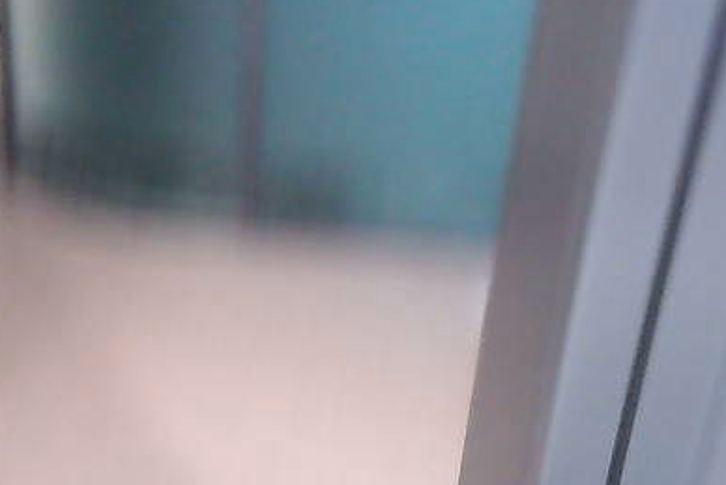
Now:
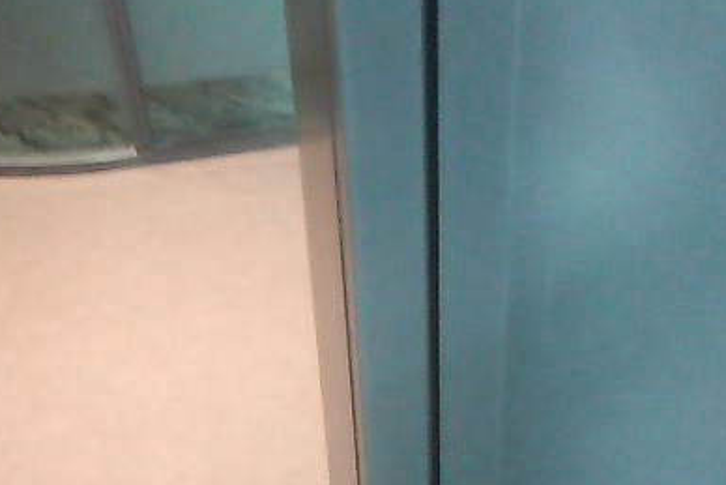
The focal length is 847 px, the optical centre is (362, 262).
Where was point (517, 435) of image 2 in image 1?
out of view
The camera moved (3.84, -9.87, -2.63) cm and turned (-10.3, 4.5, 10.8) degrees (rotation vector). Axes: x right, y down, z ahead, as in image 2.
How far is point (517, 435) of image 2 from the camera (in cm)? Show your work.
Same point in image 1: out of view, so can't triangulate
Depth ≈ 29.1 cm
